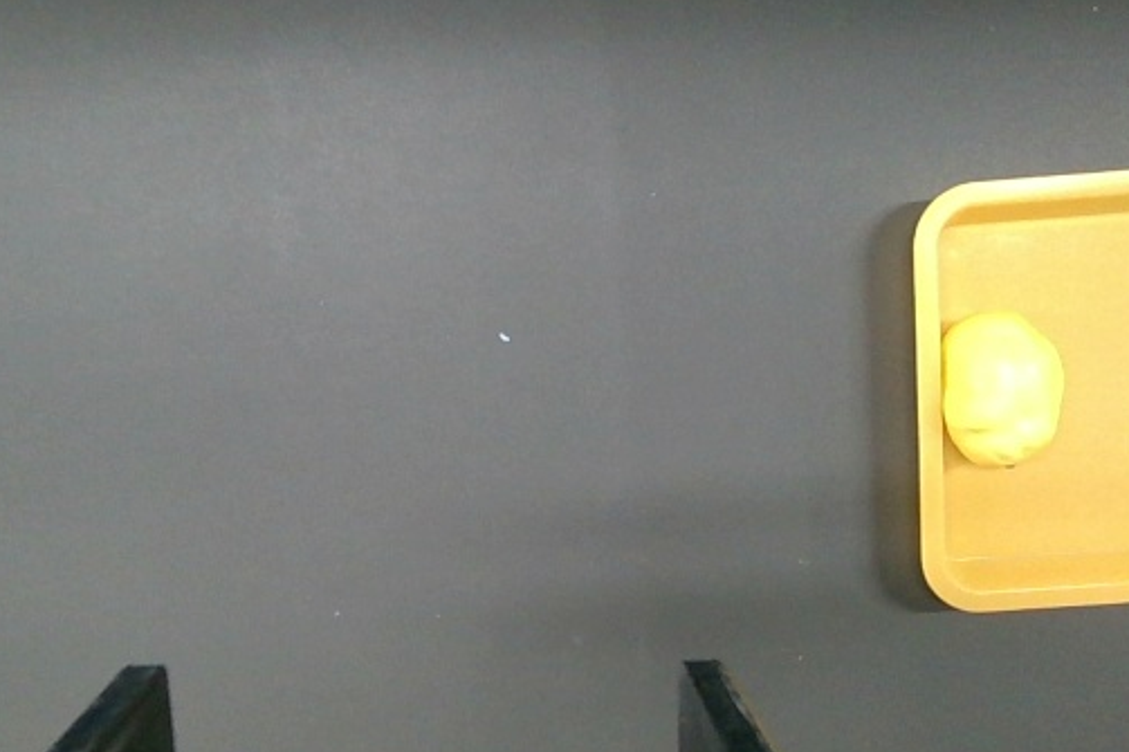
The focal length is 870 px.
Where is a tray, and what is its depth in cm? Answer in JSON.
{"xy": [1107, 517], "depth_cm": 55.1}
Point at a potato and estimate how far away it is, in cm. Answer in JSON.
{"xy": [999, 387], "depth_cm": 49.9}
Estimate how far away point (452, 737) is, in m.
0.59
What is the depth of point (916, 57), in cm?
53.2
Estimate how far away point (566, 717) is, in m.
0.58
